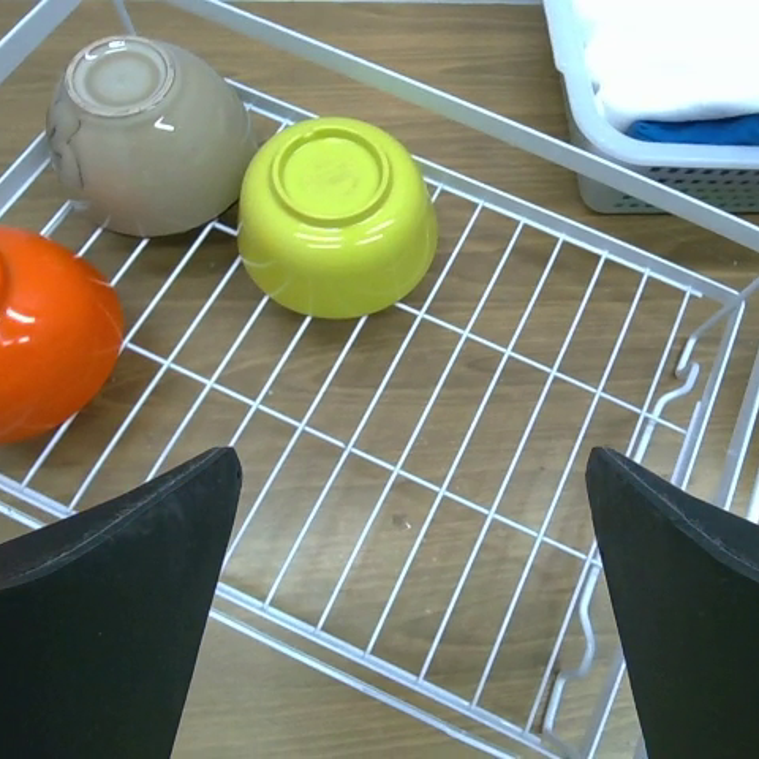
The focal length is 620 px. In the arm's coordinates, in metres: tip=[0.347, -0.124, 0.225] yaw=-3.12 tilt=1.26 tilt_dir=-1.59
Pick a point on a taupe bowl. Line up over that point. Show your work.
Taupe bowl: at (141, 135)
Going straight down, the gripper lands at: (388, 561)
Gap right in the picture ≈ -0.131 m
Gap up in the picture ≈ 0.194 m
Picture right, in the arm's axes = (cos(yaw), sin(yaw)) = (cos(-3.12), sin(-3.12)) = (-1.000, -0.022)
Picture up, in the arm's axes = (-sin(yaw), cos(yaw)) = (0.022, -1.000)
Move = gap right · picture right + gap up · picture up = -0.131 · (-1.000, -0.022) + 0.194 · (0.022, -1.000) = (0.135, -0.191) m
Goal = tip + move = (0.347, -0.124) + (0.135, -0.191) = (0.482, -0.315) m
Distance to move = √(0.135² + (-0.191)²) = 0.234 m
Lined up already (within 0.02 m)? 0.234 ≥ 0.02, so no
